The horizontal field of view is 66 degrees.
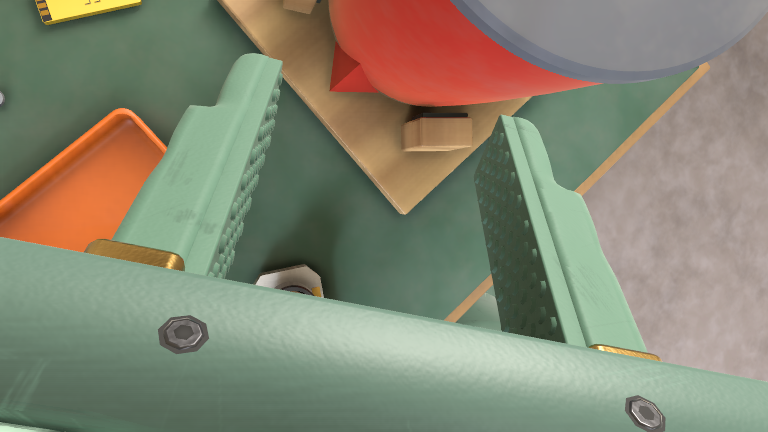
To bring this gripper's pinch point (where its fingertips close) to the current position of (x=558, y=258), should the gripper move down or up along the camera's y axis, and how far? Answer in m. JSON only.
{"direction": "down", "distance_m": 0.031}

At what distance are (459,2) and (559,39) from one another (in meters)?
0.033

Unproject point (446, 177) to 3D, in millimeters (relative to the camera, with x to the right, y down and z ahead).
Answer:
(42, -26, 398)

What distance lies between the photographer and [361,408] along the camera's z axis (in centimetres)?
5.8

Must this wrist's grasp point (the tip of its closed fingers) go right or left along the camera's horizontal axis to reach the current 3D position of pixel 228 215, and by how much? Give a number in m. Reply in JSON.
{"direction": "left", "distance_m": 0.025}

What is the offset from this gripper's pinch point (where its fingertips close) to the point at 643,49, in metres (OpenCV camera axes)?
(0.082, -0.029, 0.038)

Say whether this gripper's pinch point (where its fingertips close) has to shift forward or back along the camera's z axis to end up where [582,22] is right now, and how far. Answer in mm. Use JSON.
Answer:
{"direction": "forward", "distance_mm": 32}

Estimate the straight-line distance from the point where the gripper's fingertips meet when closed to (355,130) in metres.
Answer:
0.220

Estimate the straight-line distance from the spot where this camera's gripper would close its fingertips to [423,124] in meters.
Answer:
0.190

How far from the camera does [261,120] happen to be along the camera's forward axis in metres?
0.118

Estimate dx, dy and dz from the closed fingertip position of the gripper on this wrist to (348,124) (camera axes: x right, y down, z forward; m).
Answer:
(-0.022, -0.033, 0.216)

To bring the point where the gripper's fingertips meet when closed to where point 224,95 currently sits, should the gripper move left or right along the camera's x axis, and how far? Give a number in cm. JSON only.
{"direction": "left", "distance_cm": 3.3}

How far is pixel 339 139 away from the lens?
0.369 metres

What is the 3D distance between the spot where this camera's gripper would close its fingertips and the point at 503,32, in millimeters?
54

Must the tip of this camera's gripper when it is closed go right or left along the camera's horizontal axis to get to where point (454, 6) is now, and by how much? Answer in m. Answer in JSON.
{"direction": "right", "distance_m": 0.022}

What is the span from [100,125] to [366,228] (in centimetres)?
16.5

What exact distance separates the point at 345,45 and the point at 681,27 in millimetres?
188

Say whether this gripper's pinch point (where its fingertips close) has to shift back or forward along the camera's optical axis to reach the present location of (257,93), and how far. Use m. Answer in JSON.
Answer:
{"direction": "back", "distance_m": 0.025}

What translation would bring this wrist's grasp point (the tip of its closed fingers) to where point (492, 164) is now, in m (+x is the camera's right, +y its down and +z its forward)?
(0.026, 0.011, -0.005)

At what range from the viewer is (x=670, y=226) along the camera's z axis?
4.592 feet
